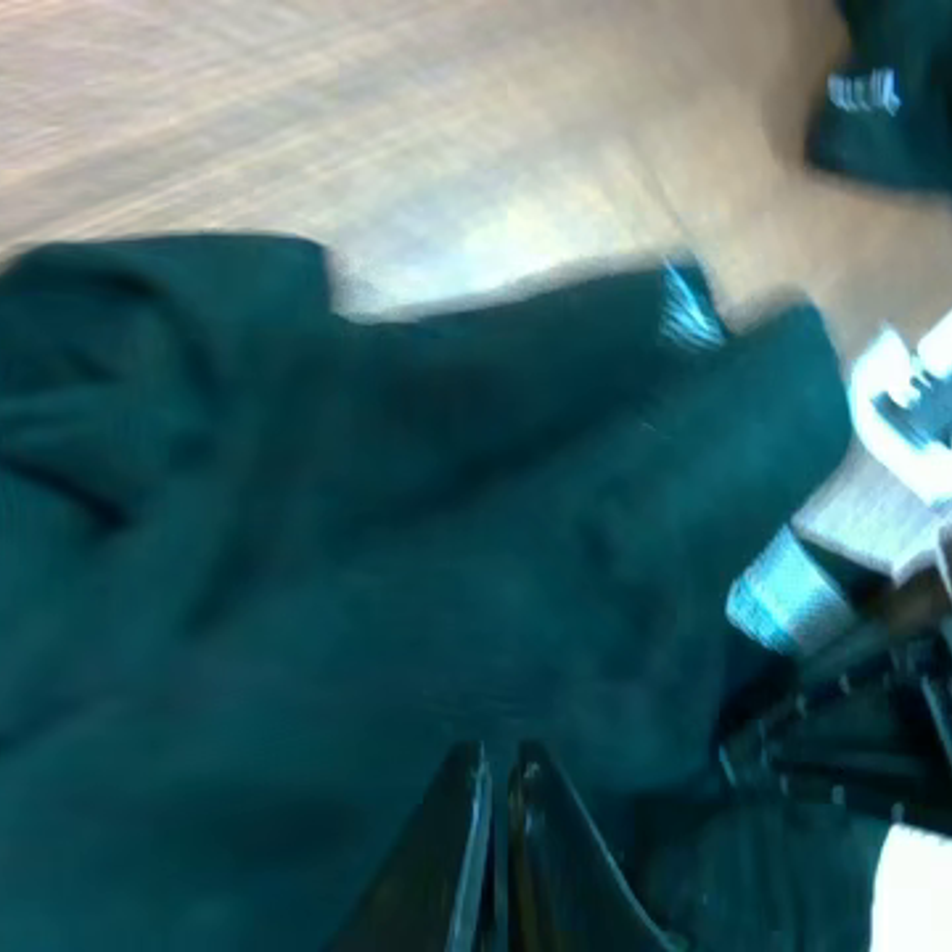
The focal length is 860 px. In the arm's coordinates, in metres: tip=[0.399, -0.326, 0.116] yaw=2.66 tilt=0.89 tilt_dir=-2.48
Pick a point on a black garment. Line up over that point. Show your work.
Black garment: at (276, 546)
Going straight down, the gripper lands at: (266, 775)
Error right in the image ≈ -0.003 m
Error up in the image ≈ 0.054 m
Image right, in the arm's axes = (cos(yaw), sin(yaw)) = (cos(2.66), sin(2.66)) = (-0.886, 0.463)
Image up, in the arm's axes = (-sin(yaw), cos(yaw)) = (-0.463, -0.886)
Move = error right × image right + error up × image up = -0.003 × (-0.886, 0.463) + 0.054 × (-0.463, -0.886) = (-0.022, -0.049) m
Target = tip + move = (0.399, -0.326) + (-0.022, -0.049) = (0.377, -0.375) m
Distance to move = √((-0.022)² + (-0.049)²) = 0.054 m
Lined up before the move (within 0.02 m)? 0.054 ≥ 0.02, so no
